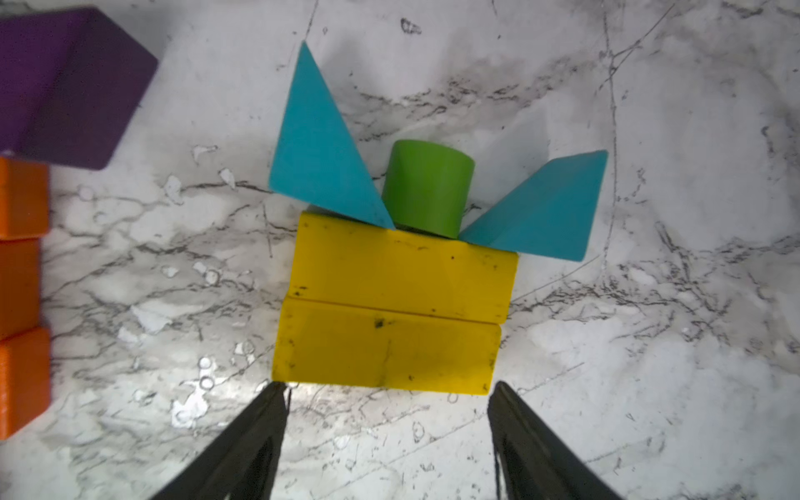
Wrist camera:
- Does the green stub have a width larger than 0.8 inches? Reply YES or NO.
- YES
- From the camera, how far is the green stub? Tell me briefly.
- 4.2 inches from the camera.
